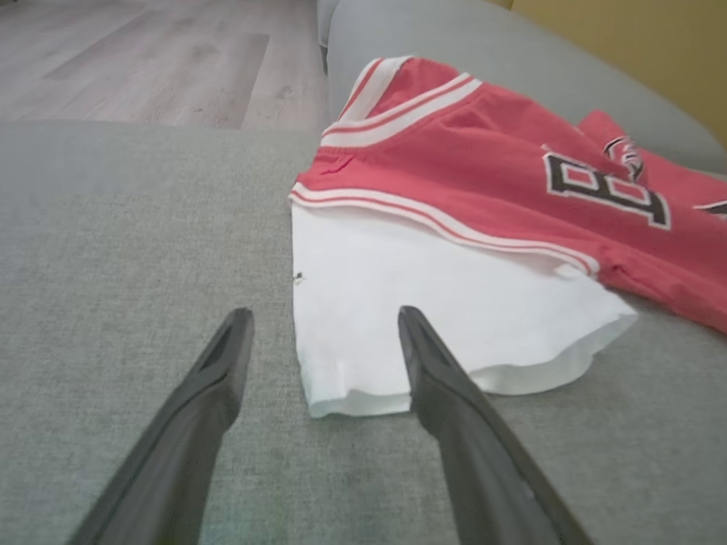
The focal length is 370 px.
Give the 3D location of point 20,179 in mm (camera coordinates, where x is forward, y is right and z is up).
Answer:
(196, -203, 56)

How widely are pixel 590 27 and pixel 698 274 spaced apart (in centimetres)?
104.1

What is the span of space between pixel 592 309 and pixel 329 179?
147 millimetres

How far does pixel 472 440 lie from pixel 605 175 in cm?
20.5

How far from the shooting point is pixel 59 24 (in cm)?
160.8

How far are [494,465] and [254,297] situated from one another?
0.381 feet

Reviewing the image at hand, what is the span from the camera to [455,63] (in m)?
0.57

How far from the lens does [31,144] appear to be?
0.23m

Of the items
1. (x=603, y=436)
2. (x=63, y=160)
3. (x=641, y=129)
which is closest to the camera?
(x=603, y=436)

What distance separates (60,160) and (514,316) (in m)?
0.28

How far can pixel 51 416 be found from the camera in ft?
0.35

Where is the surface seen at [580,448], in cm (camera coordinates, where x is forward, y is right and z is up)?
(13.2, 7.5, -6.1)

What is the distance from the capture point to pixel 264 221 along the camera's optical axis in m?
0.19

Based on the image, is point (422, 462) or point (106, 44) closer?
point (422, 462)

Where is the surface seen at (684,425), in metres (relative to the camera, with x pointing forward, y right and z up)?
(0.146, 0.122, -0.058)

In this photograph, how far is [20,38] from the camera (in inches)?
55.36

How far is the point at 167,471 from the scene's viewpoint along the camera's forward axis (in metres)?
0.06

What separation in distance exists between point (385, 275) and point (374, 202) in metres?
0.05

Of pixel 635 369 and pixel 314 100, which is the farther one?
pixel 314 100

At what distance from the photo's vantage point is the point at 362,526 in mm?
103

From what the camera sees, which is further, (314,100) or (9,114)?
(314,100)

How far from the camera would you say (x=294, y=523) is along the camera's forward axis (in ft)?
0.33

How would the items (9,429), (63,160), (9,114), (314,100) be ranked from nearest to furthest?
(9,429), (63,160), (9,114), (314,100)
